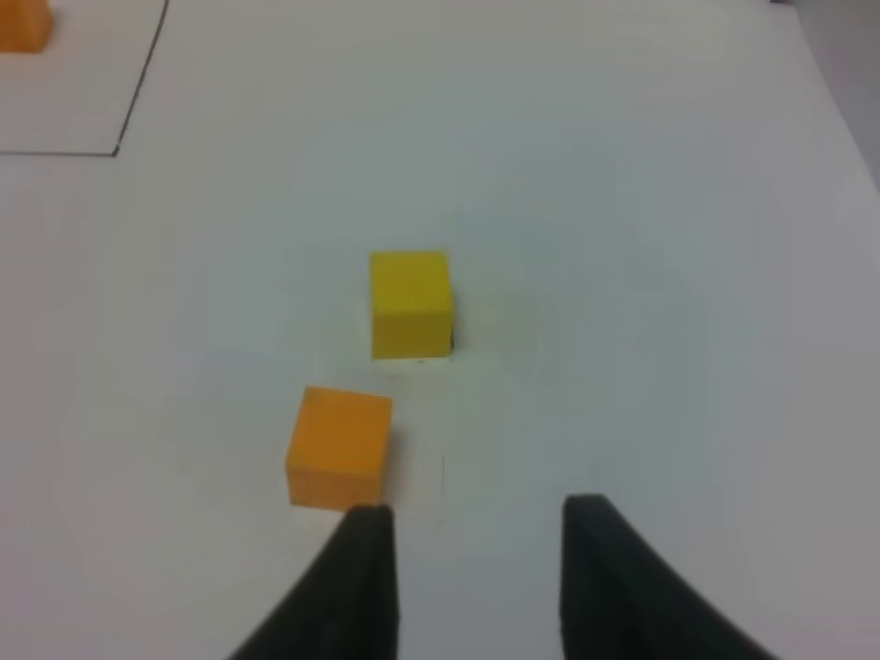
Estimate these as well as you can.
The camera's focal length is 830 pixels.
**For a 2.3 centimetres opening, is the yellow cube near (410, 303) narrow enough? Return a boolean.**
false

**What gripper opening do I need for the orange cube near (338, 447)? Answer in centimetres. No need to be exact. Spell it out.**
four centimetres

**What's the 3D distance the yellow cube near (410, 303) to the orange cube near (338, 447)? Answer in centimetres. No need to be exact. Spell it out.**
eight centimetres

